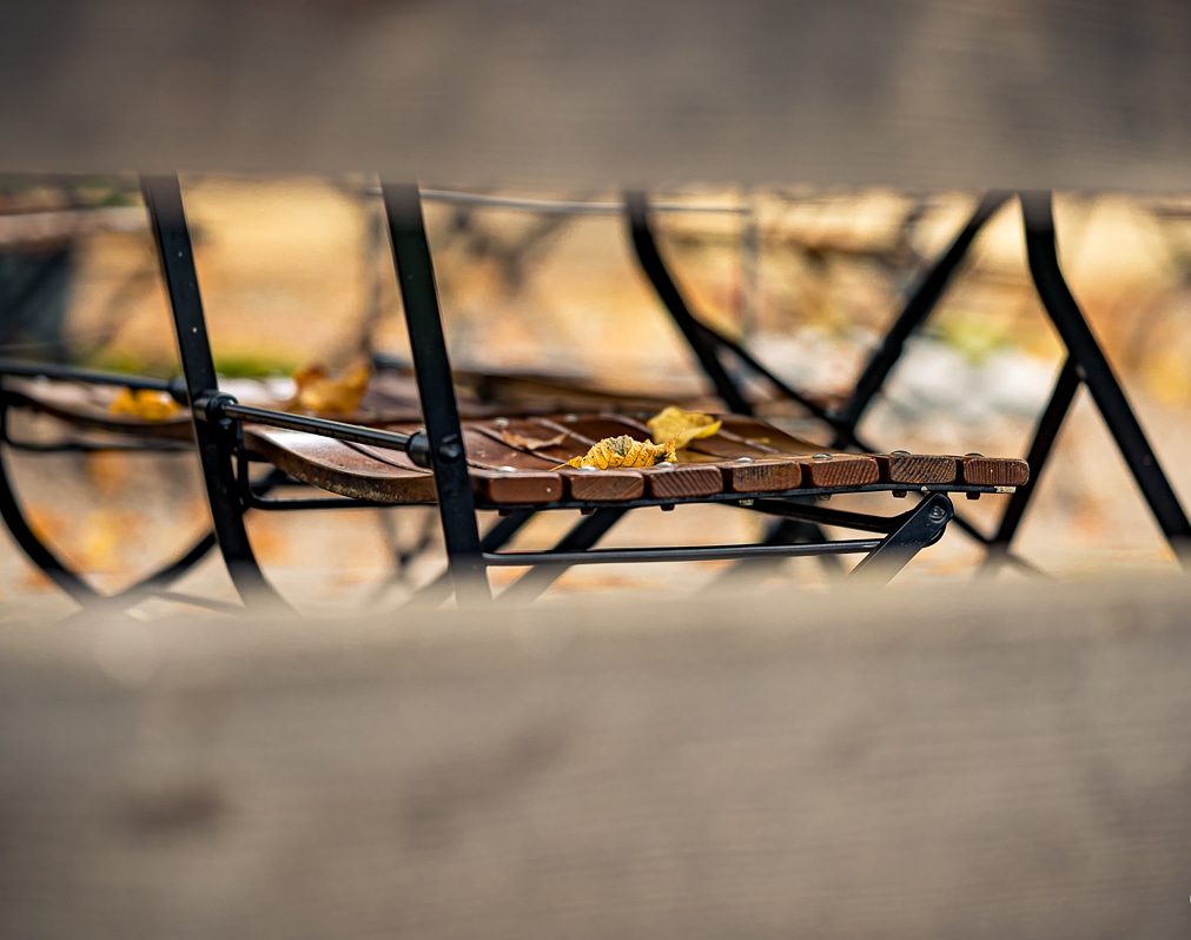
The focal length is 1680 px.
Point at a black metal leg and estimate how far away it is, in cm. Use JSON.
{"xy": [202, 388], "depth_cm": 127.8}
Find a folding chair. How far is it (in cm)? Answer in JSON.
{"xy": [524, 469], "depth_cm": 122.5}
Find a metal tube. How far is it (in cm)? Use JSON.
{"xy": [683, 553], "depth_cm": 113.6}
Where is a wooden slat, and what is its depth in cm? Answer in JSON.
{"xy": [342, 465], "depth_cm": 122.7}
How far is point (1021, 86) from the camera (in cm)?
79.7
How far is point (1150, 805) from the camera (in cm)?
84.0
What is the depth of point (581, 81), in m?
0.78
